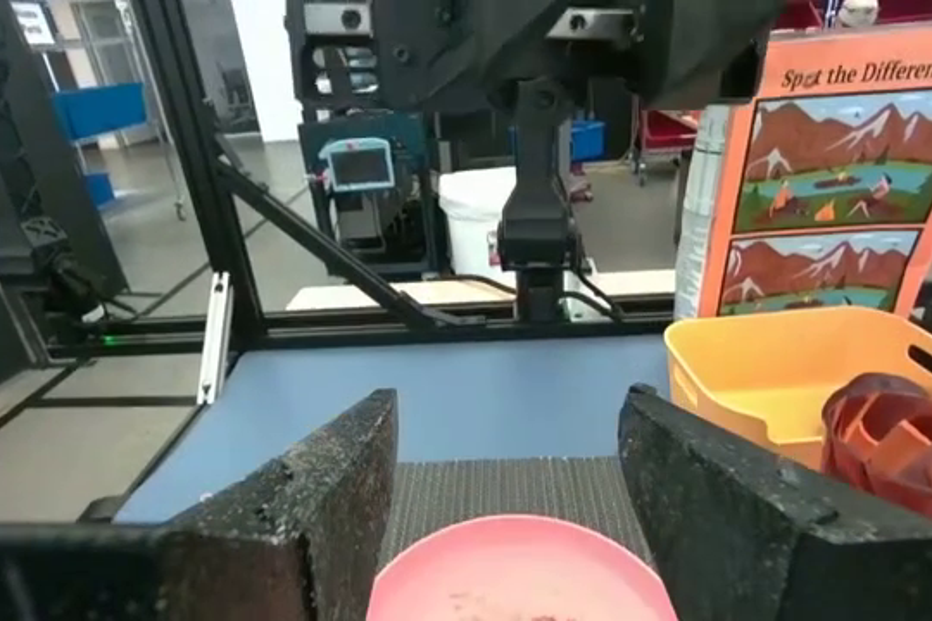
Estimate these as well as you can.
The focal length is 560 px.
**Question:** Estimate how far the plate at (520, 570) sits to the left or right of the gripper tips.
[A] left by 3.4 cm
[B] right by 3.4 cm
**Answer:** B

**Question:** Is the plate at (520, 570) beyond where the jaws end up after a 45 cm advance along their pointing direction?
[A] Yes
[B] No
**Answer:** B

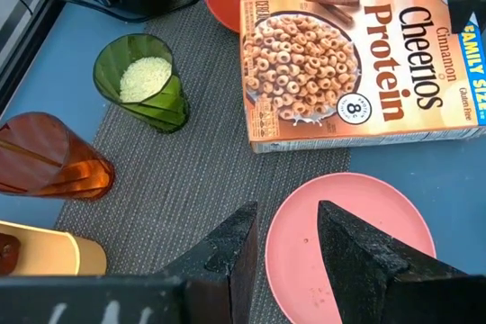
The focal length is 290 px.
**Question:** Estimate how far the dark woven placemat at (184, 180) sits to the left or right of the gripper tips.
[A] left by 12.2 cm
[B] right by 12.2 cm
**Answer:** A

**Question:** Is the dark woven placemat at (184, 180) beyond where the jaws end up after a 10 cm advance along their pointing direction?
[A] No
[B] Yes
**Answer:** B

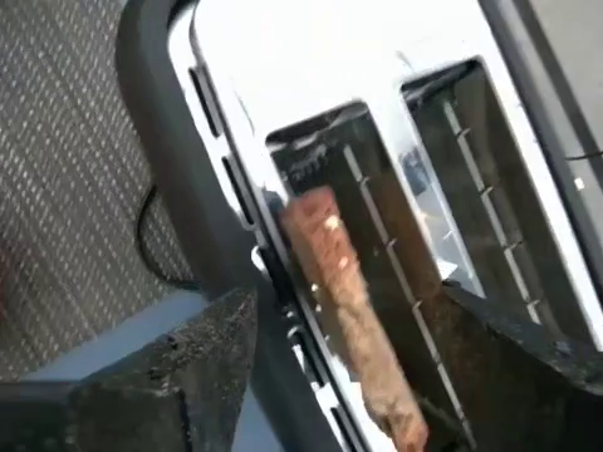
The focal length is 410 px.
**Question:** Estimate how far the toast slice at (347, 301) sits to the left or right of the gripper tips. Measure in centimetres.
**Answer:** right by 0.2 cm

